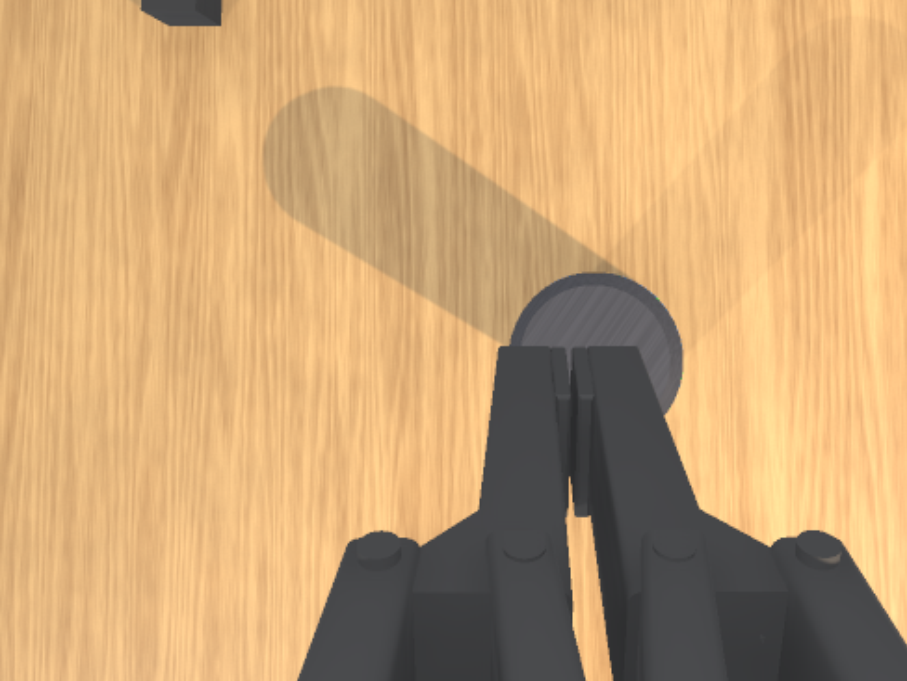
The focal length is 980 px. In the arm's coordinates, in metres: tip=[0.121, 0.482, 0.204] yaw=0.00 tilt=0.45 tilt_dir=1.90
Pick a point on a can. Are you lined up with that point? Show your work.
Can: at (606, 322)
Going straight down, the gripper lands at: (608, 353)
Gap right in the picture ≈ -0.001 m
Gap up in the picture ≈ 0.009 m
Picture right, in the arm's axes = (cos(yaw), sin(yaw)) = (cos(0.00), sin(0.00)) = (1.000, 0.000)
Picture up, in the arm's axes = (-sin(yaw), cos(yaw)) = (0.000, 1.000)
Move = gap right × picture right + gap up × picture up = -0.001 × (1.000, 0.000) + 0.009 × (0.000, 1.000) = (-0.001, 0.009) m
New position = tip + move = (0.121, 0.482) + (-0.001, 0.009) = (0.120, 0.491) m
Distance to move = √((-0.001)² + 0.009²) = 0.009 m
Lined up (within 0.02 m)? 0.009 < 0.02, so yes
